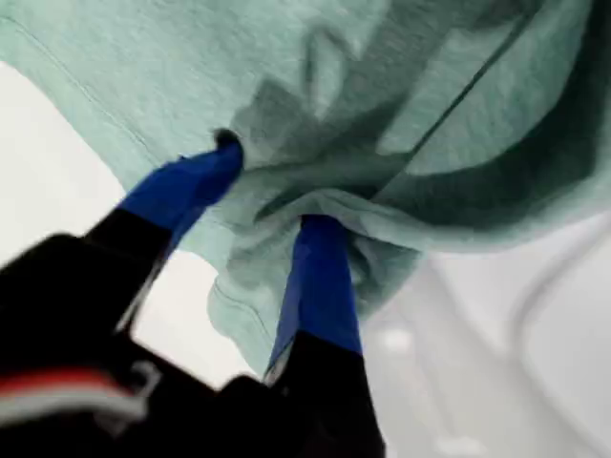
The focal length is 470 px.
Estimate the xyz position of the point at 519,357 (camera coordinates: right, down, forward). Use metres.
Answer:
(0.066, 0.039, 0.144)

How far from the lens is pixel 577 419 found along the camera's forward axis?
0.143 meters

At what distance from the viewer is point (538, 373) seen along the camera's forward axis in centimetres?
14.3

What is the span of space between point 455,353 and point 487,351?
1.0 centimetres

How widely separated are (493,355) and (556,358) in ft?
0.057

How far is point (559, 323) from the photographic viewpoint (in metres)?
0.134

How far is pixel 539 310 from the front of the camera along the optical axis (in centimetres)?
13.5

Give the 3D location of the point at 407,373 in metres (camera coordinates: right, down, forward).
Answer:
(0.037, 0.052, 0.168)

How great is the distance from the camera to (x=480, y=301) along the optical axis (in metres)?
0.142

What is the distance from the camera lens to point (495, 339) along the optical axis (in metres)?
0.145

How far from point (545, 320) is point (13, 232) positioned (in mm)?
267

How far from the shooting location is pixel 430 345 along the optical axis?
6.23 inches

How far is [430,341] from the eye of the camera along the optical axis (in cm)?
15.7

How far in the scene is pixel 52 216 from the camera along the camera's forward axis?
244mm

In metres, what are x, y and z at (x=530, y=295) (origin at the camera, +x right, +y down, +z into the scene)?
(0.065, 0.019, 0.134)
